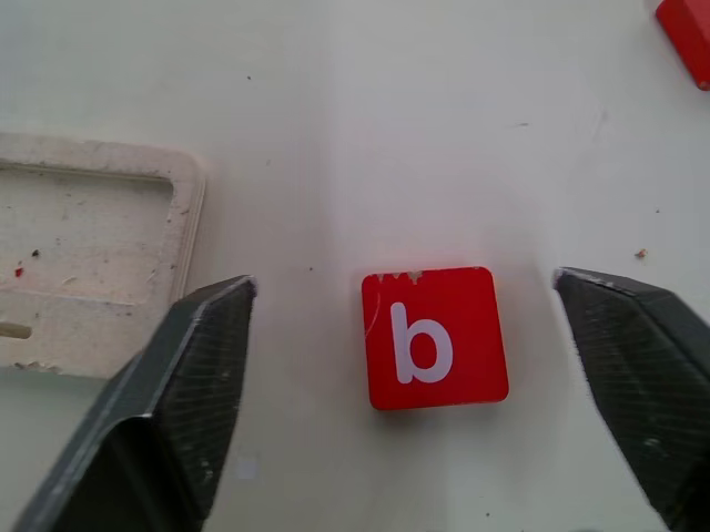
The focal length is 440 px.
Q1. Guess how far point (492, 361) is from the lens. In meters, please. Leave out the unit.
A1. 0.099

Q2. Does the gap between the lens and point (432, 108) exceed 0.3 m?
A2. no

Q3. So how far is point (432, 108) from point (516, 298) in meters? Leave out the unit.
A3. 0.059

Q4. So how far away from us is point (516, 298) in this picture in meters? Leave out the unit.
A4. 0.110

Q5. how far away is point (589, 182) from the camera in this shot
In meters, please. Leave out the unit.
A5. 0.119

